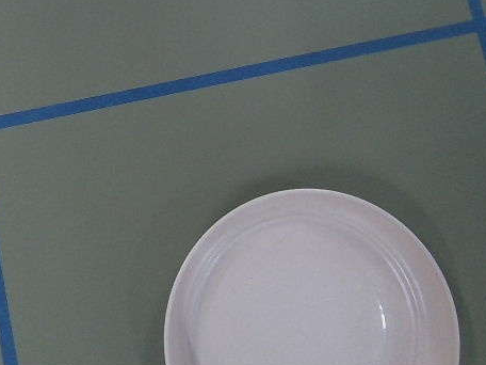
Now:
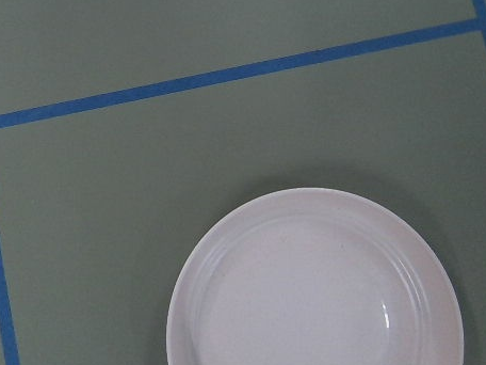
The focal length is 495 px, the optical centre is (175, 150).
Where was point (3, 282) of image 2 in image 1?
[2, 283]
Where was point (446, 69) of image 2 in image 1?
[442, 71]
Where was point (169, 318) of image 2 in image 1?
[167, 319]
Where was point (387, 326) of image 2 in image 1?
[383, 326]
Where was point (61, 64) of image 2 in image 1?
[59, 65]
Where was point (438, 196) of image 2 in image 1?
[435, 198]
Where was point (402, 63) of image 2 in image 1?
[399, 65]
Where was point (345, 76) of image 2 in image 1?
[343, 78]
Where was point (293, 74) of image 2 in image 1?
[291, 75]
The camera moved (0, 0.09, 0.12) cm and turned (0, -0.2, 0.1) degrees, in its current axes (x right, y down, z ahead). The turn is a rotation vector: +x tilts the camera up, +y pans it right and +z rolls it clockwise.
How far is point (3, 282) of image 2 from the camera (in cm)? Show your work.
In image 1: (2, 283)
Lens distortion: small
Corrected for the turn = (2, 283) rotated by (0, 0.2, -0.1) degrees = (4, 283)
Shift in x = 4 - 3 = 1 px, too small to triangulate
Depth: about 36.2 cm
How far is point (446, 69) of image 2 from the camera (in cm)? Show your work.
In image 1: (442, 71)
Lens distortion: small
Corrected for the turn = (442, 71) rotated by (0, 0.2, -0.1) degrees = (444, 70)
Shift in x = 444 - 446 = -2 px, too small to triangulate
Depth: about 38.2 cm
